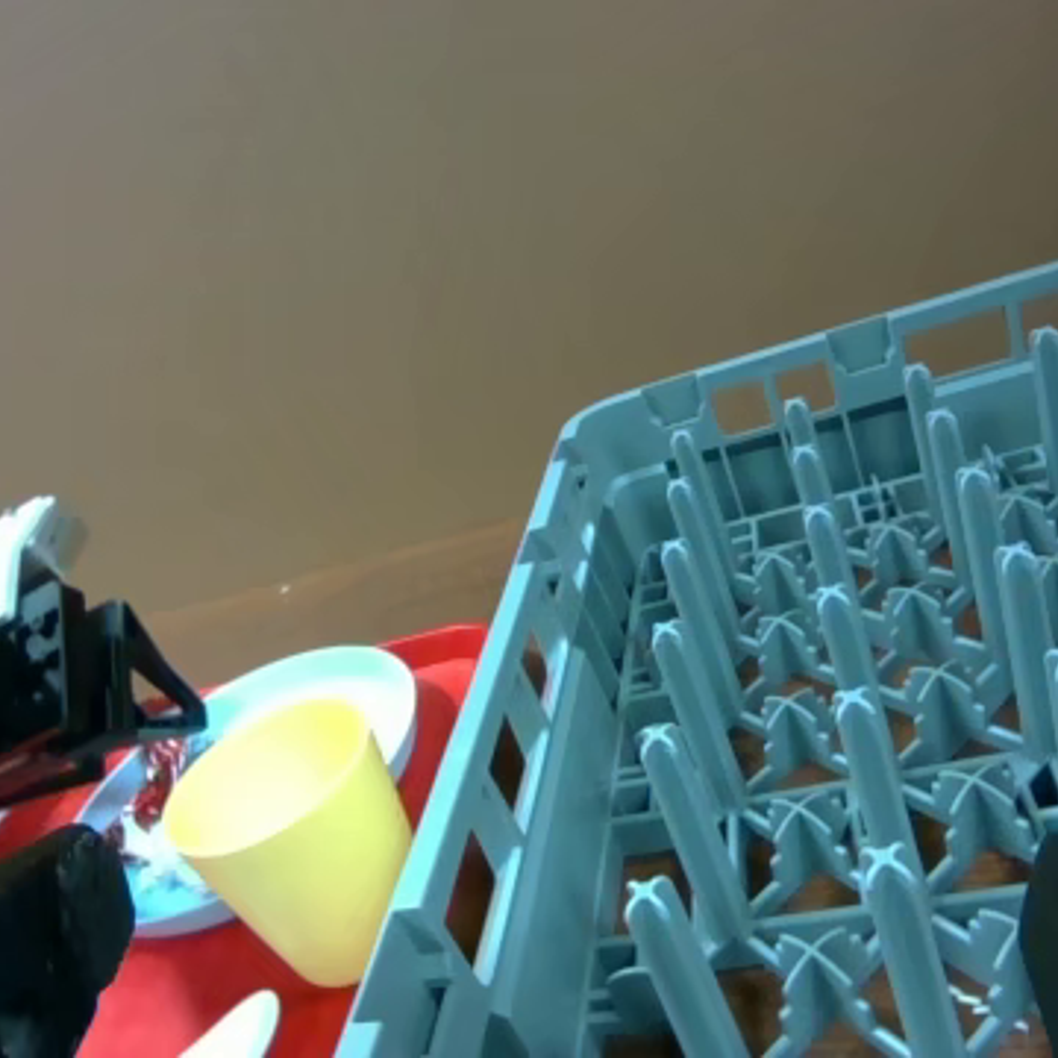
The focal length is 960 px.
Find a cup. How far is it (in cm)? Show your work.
Position in the image: (286, 839)
Edge pixels: (235, 911), (383, 764)
Apparent size = √((383 - 235)² + (911 - 764)²) = 209 px
True size ≈ 6.7 cm
Distance from the camera = focal length × true size / apparent size = 960 × 6.7 / 209 = 30.8 cm
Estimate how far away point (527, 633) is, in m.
0.340
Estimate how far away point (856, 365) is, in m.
0.461
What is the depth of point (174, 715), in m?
0.430
